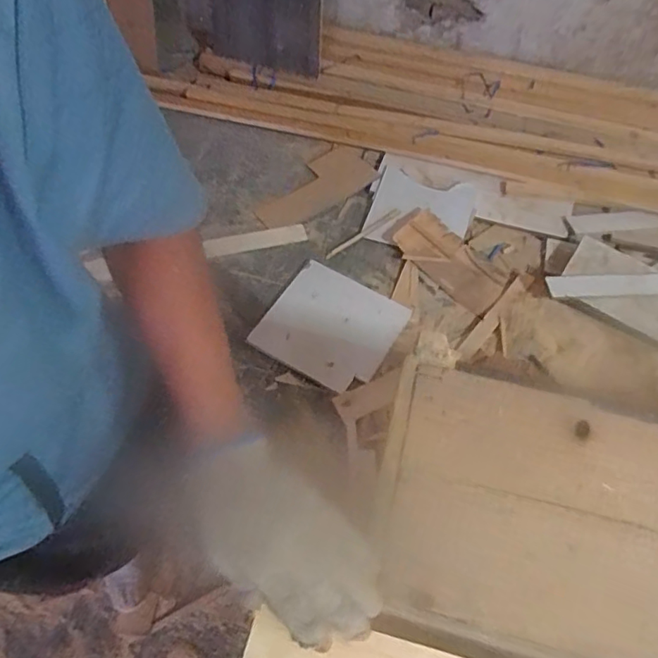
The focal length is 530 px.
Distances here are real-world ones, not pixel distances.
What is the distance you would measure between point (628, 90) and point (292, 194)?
4.374 ft

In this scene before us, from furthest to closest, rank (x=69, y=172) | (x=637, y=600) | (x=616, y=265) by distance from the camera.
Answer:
(x=616, y=265), (x=637, y=600), (x=69, y=172)

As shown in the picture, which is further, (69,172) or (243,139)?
(243,139)

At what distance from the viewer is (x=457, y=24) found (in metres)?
2.081

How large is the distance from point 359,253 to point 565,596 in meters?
1.375

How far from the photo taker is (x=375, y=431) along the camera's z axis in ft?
4.549

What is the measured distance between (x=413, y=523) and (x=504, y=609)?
0.100 metres

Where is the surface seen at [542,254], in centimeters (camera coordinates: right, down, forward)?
(69.8, -24.3, 173.0)

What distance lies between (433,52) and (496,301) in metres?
1.172

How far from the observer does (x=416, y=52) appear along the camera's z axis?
7.136ft

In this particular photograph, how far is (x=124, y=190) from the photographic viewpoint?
0.971ft

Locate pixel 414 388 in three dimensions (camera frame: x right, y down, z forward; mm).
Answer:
(90, 63, 560)

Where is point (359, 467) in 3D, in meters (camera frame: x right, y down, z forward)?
(0.077, 0.349, 1.338)

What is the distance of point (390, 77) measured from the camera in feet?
7.156

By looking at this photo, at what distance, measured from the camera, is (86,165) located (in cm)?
25.6

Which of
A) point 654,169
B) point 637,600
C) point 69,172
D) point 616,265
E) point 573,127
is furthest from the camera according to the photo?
point 573,127

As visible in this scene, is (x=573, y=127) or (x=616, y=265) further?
(x=573, y=127)

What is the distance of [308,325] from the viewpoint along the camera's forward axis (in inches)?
62.20

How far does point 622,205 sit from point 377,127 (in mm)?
914

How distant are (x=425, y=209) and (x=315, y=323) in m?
0.565

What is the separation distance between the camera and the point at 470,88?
2.103 meters

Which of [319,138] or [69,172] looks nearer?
[69,172]

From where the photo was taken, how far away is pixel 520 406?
539mm
